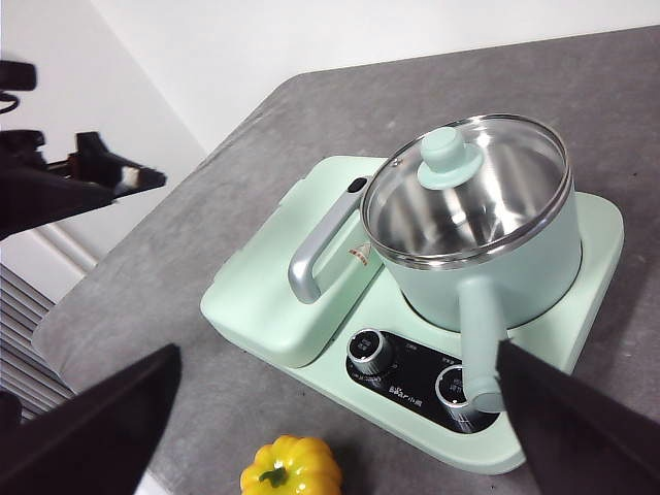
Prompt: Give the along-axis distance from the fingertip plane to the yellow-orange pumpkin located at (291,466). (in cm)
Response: 17.1 cm ahead.

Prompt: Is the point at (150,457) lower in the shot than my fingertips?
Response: Yes.

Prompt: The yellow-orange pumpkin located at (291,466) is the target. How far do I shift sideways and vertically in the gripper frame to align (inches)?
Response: You'd move 1.5 in to the left and 8.6 in down.

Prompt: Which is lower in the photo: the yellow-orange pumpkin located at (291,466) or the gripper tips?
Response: The yellow-orange pumpkin located at (291,466) is lower in the photo.

